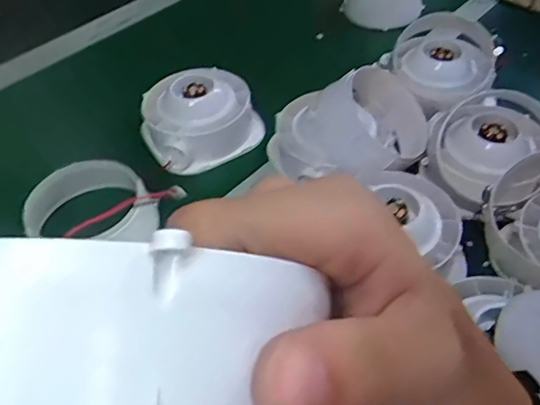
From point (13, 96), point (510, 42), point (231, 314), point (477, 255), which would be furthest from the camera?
point (13, 96)

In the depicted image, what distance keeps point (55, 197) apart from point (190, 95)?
0.191 metres

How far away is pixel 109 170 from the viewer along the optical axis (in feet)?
1.827

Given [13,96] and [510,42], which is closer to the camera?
[510,42]

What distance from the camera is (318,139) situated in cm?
54.8

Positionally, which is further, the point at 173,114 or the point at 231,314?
the point at 173,114

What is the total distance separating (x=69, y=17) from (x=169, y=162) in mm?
593

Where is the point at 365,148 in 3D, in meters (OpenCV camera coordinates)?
(0.098, -0.056, 0.521)

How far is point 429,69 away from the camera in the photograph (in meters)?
0.614

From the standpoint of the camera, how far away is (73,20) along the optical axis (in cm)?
104.4

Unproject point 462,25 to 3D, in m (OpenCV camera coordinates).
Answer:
(0.231, -0.212, 0.603)

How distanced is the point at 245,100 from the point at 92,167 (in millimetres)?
195

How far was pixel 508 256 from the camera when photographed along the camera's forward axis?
42.3 cm

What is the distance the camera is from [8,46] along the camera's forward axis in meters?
1.036

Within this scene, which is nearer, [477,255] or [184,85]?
[477,255]

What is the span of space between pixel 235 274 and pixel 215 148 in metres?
0.511

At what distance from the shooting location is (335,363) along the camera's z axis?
0.104m

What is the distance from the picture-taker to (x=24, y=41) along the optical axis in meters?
1.042

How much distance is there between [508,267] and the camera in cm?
42.9

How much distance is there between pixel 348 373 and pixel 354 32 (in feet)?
2.676

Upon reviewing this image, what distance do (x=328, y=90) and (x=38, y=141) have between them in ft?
1.811

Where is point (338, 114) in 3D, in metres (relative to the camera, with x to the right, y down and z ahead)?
(0.070, -0.090, 0.527)

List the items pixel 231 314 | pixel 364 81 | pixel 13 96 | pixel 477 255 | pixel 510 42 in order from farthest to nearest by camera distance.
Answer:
pixel 13 96 > pixel 510 42 > pixel 364 81 > pixel 477 255 > pixel 231 314
